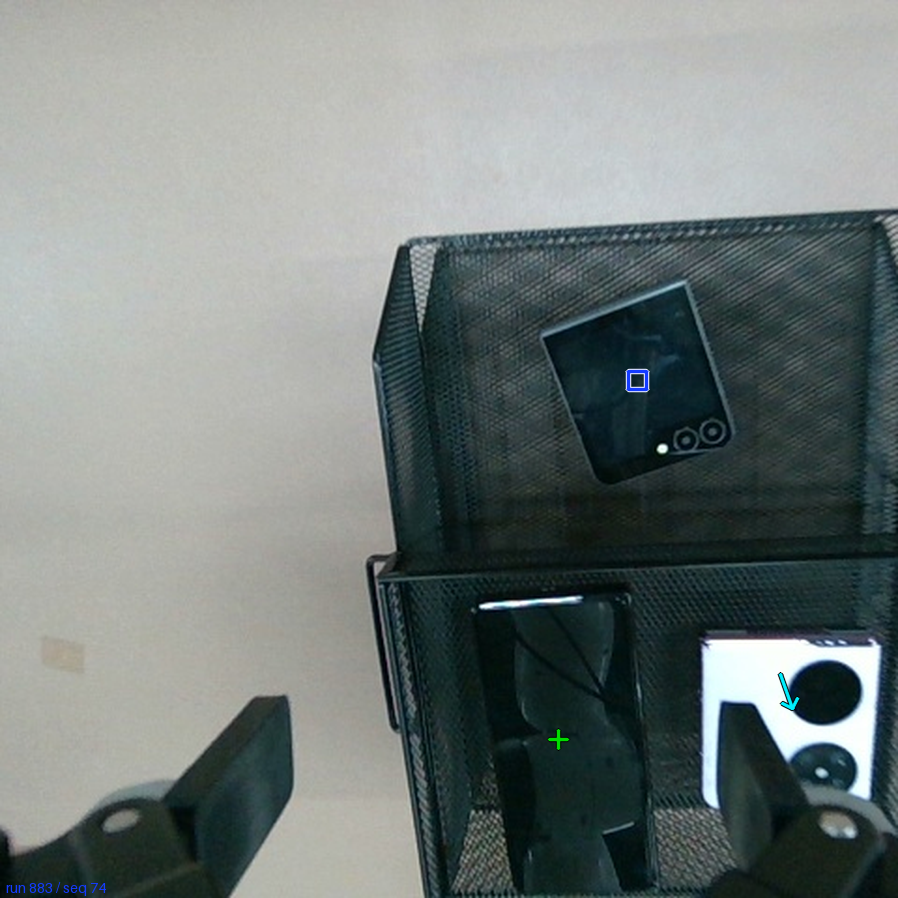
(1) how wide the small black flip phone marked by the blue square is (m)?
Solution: 0.072 metres
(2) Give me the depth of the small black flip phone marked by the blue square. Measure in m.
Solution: 0.347 metres
